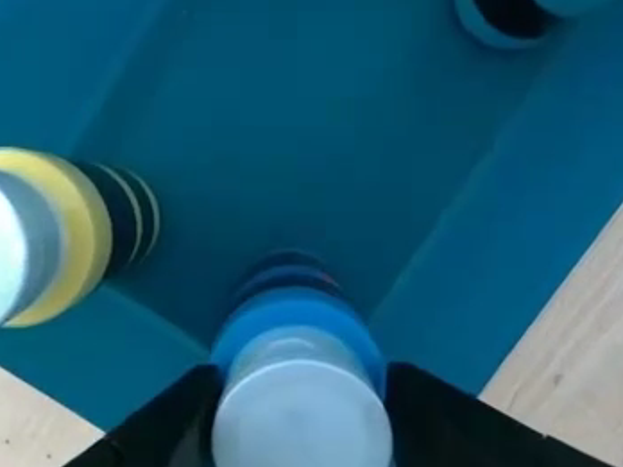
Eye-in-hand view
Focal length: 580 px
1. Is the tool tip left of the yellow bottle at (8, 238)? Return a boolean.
False
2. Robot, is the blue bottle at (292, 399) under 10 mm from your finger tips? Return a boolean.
False
